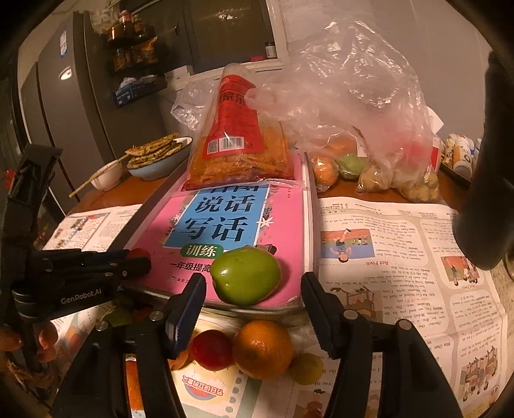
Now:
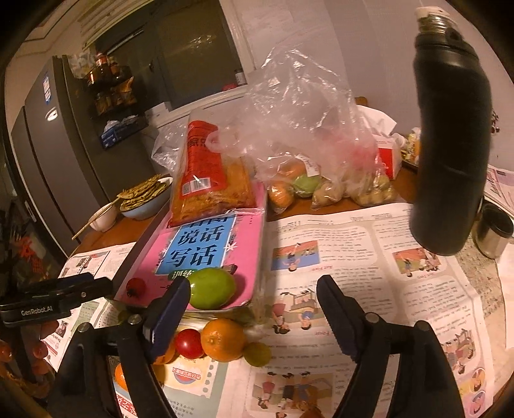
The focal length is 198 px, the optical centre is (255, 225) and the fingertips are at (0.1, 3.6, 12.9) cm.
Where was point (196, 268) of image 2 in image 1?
[219, 245]
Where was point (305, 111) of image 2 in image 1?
[368, 85]
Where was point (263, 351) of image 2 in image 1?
[318, 366]
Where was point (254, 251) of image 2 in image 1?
[297, 232]
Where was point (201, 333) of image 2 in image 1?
[235, 339]
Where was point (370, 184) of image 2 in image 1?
[421, 179]
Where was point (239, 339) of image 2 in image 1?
[286, 349]
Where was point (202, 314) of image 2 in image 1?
[237, 311]
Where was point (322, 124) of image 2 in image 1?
[389, 101]
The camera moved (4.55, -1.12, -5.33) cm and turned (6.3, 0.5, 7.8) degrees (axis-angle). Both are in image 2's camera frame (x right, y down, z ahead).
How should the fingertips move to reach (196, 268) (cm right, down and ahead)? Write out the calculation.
Same point in image 1: (219, 245)
Lens distortion: too large to triangulate
Depth by eye ≈ 25.6 cm
Right of the camera ≈ -8.0 cm
Down from the camera ≈ 6.0 cm
From the fingertips = (right, down, depth) − fingertips = (-8.0, 6.0, 25.6) − (0.1, 3.6, 12.9) = (-8.1, 2.4, 12.7) cm
Would the fingertips close on that exact spot? no
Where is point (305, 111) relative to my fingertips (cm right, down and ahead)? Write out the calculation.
Same point in image 1: (368, 85)
Lens distortion: too large to triangulate
Depth by eye ≈ 23.4 cm
Right of the camera ≈ 6.9 cm
Down from the camera ≈ -15.6 cm
From the fingertips = (right, down, depth) − fingertips = (6.9, -15.6, 23.4) − (0.1, 3.6, 12.9) = (6.8, -19.2, 10.5) cm
Would the fingertips close on that exact spot? no
